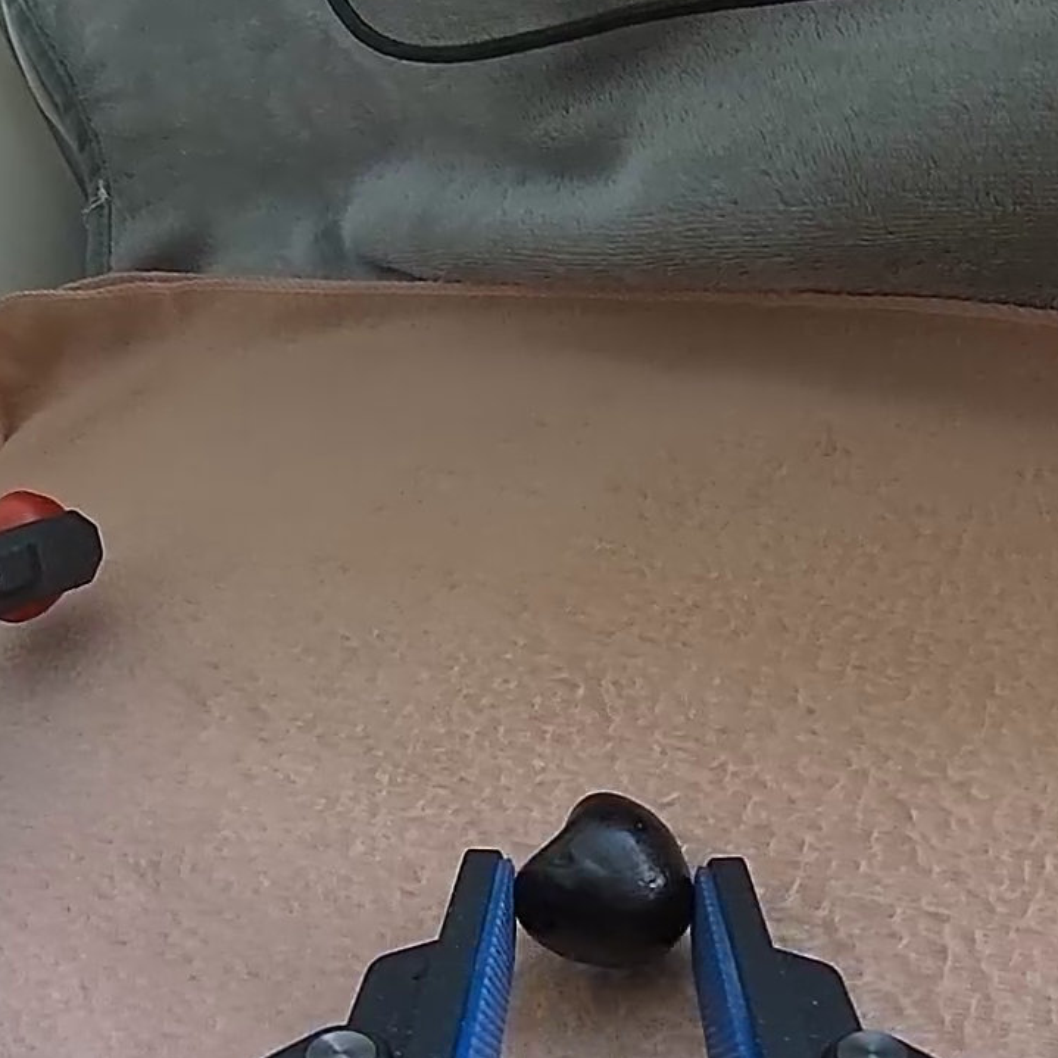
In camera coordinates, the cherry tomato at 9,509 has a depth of 195 mm.
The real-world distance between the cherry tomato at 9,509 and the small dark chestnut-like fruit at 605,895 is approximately 181 mm.
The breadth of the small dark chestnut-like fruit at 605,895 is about 22 mm.
